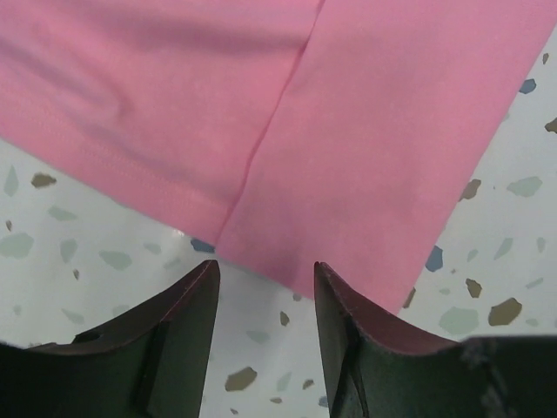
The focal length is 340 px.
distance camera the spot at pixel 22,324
18.7 cm.
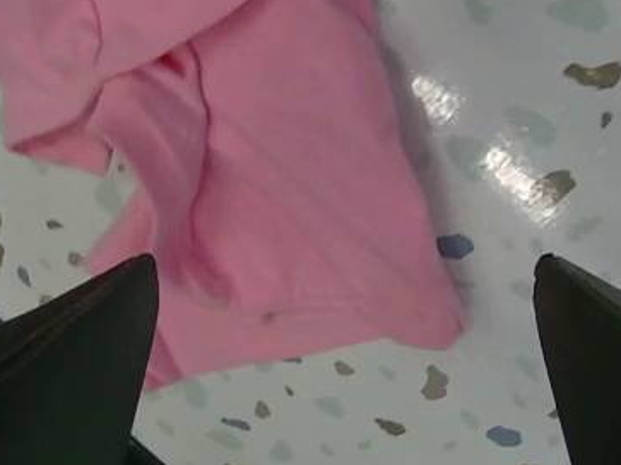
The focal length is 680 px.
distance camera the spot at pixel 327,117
25.2 cm.
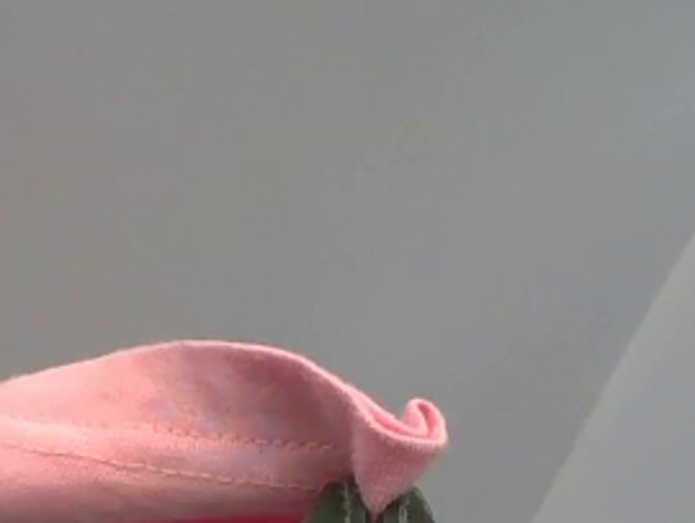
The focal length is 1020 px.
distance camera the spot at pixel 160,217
50.7 cm.
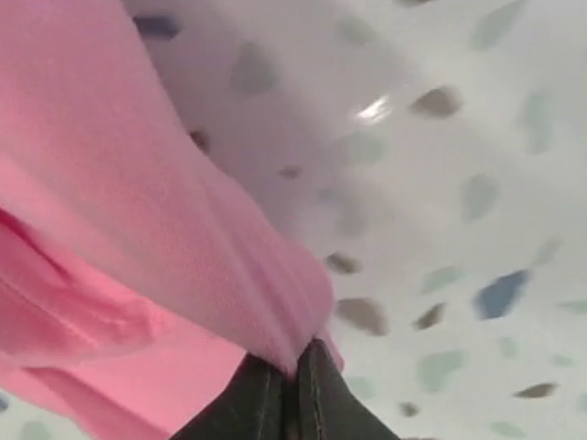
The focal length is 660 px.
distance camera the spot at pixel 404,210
19.0 cm.
